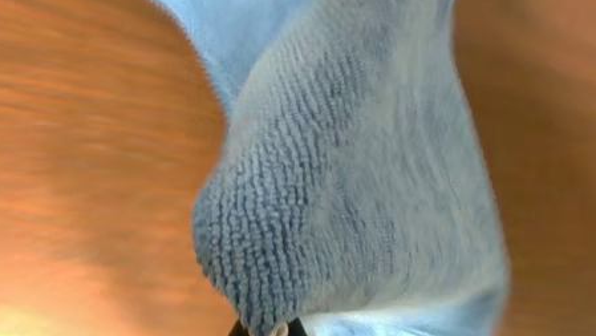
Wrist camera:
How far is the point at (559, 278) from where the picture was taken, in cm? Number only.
24.0
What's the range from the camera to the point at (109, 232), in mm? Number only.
182
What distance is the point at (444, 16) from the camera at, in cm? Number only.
22.9
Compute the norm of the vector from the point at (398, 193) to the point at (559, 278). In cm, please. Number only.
11.2
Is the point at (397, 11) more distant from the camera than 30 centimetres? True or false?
false
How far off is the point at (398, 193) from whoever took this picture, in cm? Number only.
20.4
